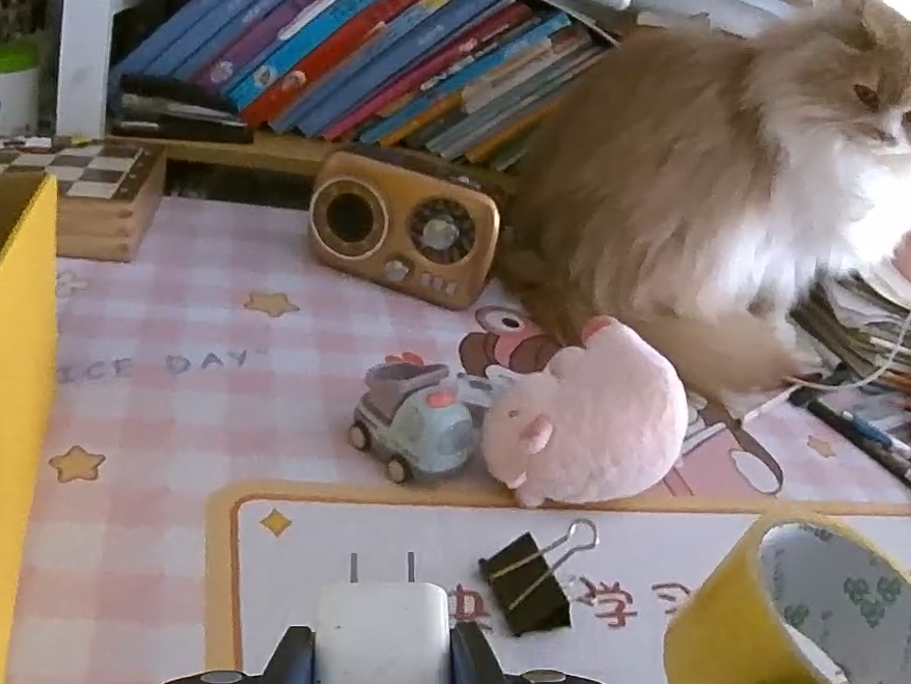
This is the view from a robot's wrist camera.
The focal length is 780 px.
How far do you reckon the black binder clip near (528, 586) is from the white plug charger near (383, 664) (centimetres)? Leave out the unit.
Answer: 19.8
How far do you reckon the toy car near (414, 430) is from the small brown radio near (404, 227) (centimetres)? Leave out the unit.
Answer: 20.9
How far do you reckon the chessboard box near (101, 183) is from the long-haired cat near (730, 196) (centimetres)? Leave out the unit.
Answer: 44.2
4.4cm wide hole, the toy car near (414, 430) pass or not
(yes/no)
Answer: no
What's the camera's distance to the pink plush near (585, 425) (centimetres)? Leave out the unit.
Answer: 35.0
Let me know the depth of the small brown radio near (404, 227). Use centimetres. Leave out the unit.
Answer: 51.0
